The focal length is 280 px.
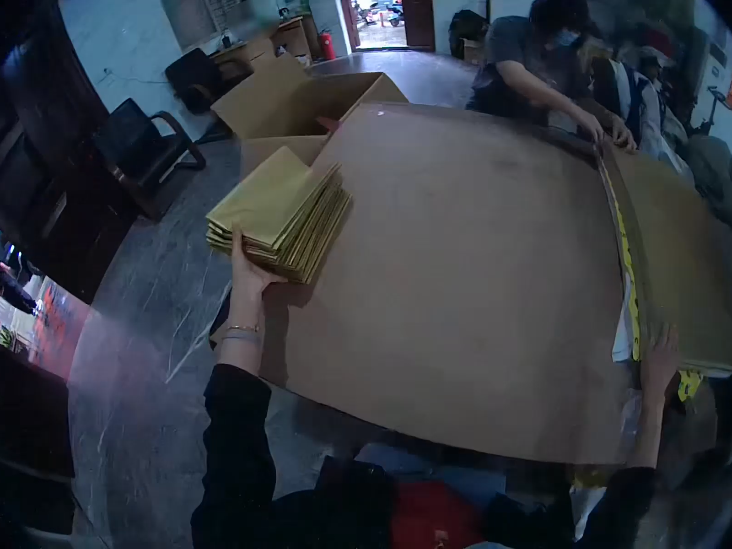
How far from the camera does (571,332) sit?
0.423 m

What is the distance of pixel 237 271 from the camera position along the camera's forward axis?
424 millimetres

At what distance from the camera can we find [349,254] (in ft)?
1.801

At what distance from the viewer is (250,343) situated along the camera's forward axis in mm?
388

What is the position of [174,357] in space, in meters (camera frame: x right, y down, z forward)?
(-0.937, 0.399, 1.089)

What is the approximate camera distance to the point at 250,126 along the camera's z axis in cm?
97.5

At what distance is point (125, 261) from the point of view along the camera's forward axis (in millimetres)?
1536

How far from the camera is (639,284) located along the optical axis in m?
0.382

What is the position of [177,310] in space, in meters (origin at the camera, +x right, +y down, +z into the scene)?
(-1.030, 0.189, 1.266)

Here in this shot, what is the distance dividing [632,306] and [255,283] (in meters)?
0.726

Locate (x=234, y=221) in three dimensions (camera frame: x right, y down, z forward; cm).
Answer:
(-23.6, -9.5, 46.0)

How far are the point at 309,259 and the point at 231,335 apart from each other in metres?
0.228

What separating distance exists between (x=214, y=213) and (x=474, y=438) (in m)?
0.607

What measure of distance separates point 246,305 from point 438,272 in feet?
1.102

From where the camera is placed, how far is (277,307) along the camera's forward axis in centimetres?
53.7

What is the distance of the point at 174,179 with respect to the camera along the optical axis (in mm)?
1892
